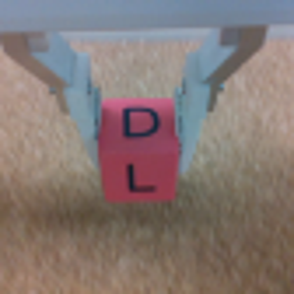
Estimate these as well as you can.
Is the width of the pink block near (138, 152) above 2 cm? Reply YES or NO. YES
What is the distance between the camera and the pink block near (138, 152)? 16.5 cm
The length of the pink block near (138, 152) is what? 5.3 cm
